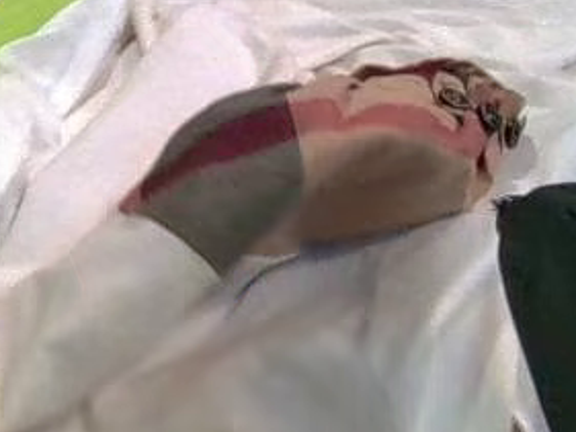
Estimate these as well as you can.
<question>Along the viewing direction, how far away is the white shirt near 294,342?</question>
<answer>about 22.6 cm</answer>
<question>Depth of the spot at pixel 177,250 from the viewer?</question>
<answer>about 21.2 cm</answer>
<question>So how far away from us is the spot at pixel 306,412 in this picture?</question>
<answer>about 22.5 cm</answer>
